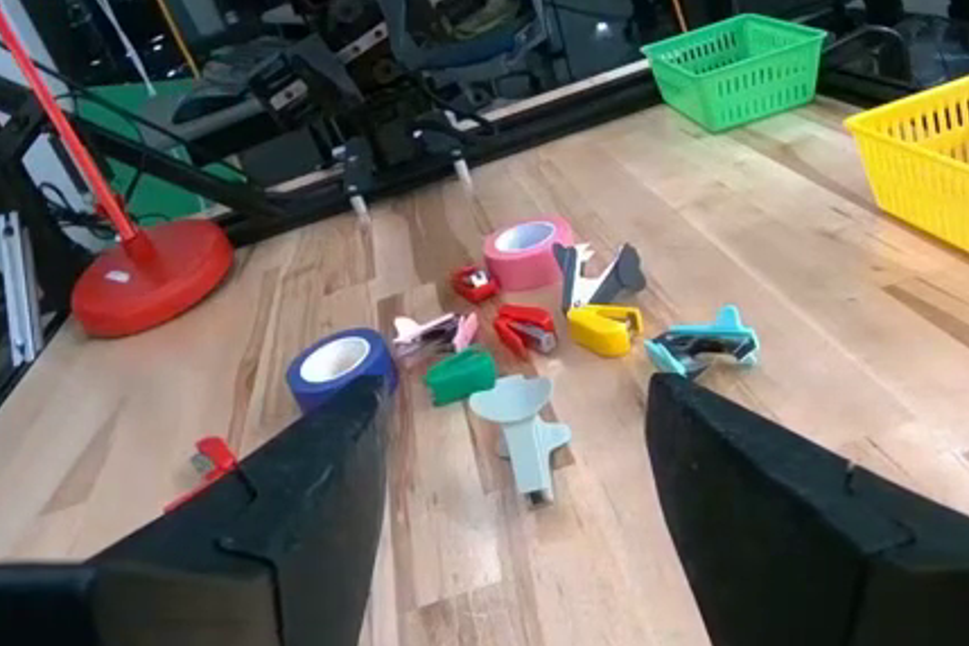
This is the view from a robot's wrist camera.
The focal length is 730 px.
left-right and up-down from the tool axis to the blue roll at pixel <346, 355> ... left: 3.1 in, down: 5.5 in
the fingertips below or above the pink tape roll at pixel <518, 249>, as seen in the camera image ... below
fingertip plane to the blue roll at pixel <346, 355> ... 11.5 in
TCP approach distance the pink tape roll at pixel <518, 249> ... 15.1 in
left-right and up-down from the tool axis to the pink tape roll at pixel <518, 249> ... right: 1.2 in, down: 4.1 in
